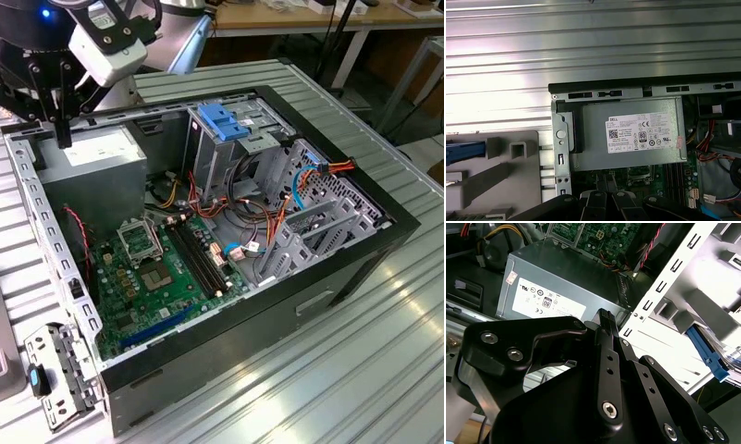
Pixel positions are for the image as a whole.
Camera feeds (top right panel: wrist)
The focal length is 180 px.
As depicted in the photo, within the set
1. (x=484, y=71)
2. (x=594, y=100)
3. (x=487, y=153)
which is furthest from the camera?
(x=484, y=71)

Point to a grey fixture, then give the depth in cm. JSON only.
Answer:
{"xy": [501, 177], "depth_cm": 33.4}

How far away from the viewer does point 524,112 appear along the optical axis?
0.368 metres

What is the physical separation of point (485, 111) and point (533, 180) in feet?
0.556

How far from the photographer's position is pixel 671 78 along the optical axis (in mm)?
207

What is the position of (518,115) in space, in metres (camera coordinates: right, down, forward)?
(-0.152, 0.005, 0.368)

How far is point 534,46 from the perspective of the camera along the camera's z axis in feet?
1.230

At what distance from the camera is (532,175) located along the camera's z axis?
0.358 m

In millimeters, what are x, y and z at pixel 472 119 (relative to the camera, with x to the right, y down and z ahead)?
(-245, 14, 366)

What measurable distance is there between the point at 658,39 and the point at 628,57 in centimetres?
7.6

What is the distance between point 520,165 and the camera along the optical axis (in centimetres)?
35.8

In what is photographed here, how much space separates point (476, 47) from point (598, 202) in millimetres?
410

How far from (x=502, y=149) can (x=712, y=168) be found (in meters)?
0.423

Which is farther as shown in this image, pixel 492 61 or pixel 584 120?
pixel 492 61

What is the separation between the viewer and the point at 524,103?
0.369 m

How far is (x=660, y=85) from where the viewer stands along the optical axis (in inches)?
8.16

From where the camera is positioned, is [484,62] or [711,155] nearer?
[711,155]

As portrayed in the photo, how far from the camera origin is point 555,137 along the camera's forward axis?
0.645 feet
